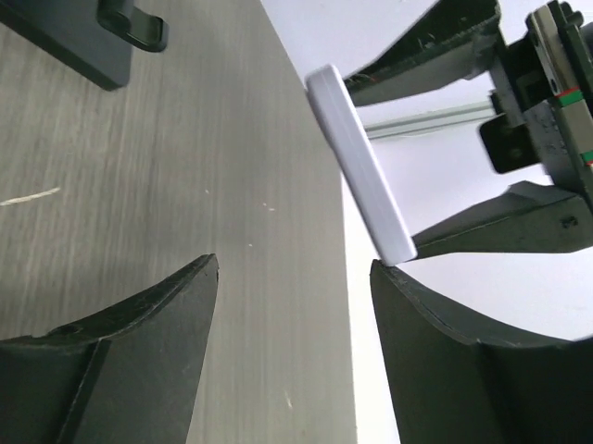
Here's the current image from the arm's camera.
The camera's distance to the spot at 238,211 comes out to 29.8 cm.
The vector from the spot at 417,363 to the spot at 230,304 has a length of 19.8 cm.
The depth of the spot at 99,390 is 6.2 cm.
